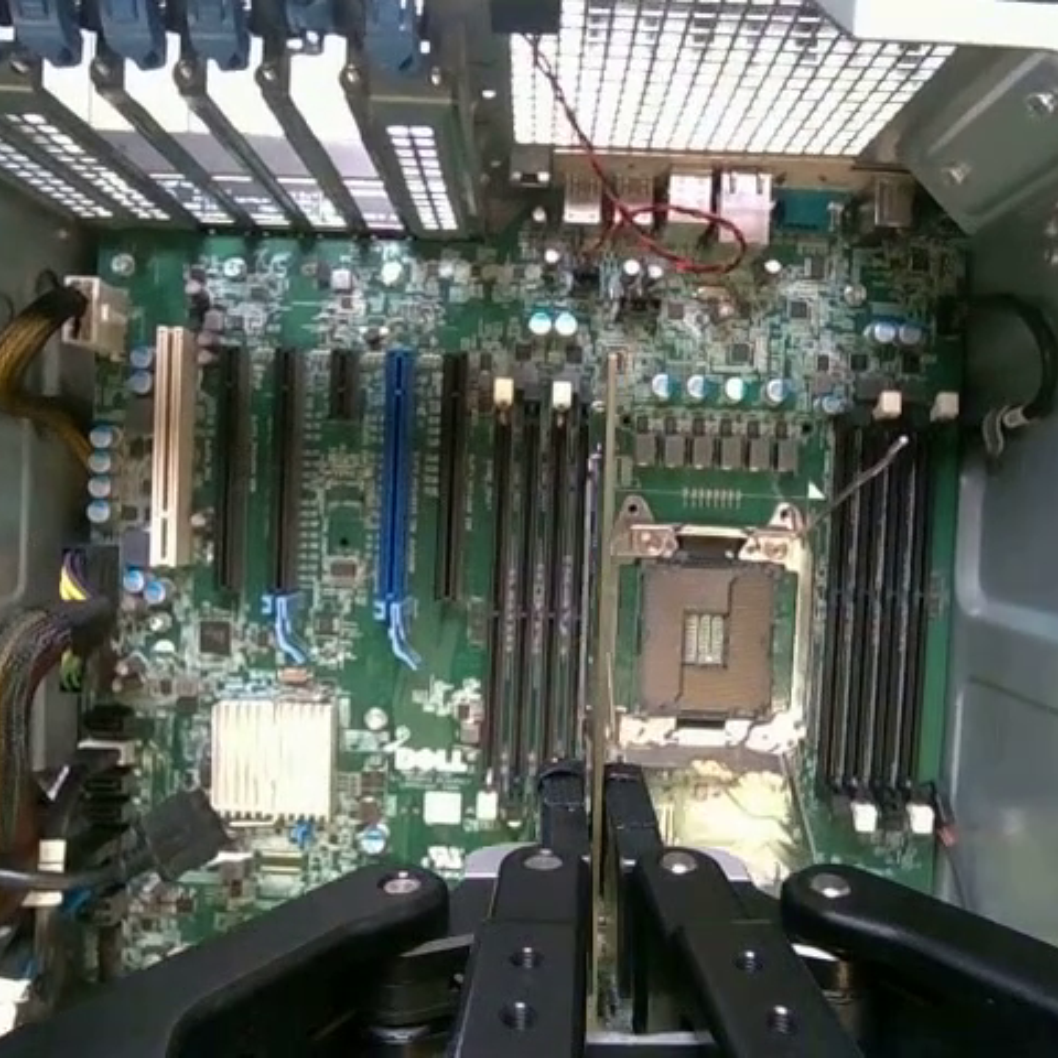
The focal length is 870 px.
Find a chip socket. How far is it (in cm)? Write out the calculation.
Position in the image: (706, 618)
Edge pixels: (704, 722), (709, 570)
Size in pixels = √((709 - 704)² + (722 - 570)²) = 152 px
Actual size ≈ 5.6 cm
Depth = focal length · actual size / size in pixels = 870 · 5.6 / 152 = 32.1 cm
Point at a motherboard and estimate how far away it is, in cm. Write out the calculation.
Position in the image: (461, 516)
Edge pixels: (122, 600), (949, 547)
Size in pixels = √((949 - 122)² + (600 - 547)²) = 829 px
Actual size ≈ 30.3 cm
Depth = focal length · actual size / size in pixels = 870 · 30.3 / 829 = 31.8 cm
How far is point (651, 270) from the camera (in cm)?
30.6
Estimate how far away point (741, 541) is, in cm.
31.8
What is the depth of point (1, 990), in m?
0.273
